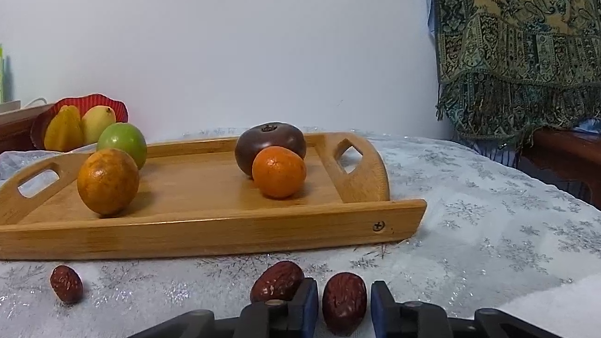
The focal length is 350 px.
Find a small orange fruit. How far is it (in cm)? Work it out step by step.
Location: (279, 169)
Opposite edges: (253, 160), (302, 185)
Size in pixels = sqrt((302 - 253)^2 + (185 - 160)^2) = 55 px
Physical size ≈ 4.3 cm
Distance = focal length * physical size / size in pixels = 350 * 4.3 / 55 = 27.4 cm
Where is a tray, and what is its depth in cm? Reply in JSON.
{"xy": [217, 218], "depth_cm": 19.2}
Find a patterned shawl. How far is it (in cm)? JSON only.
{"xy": [525, 48], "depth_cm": 68.8}
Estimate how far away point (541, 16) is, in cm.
66.9
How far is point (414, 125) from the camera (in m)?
0.825
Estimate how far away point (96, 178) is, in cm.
21.0
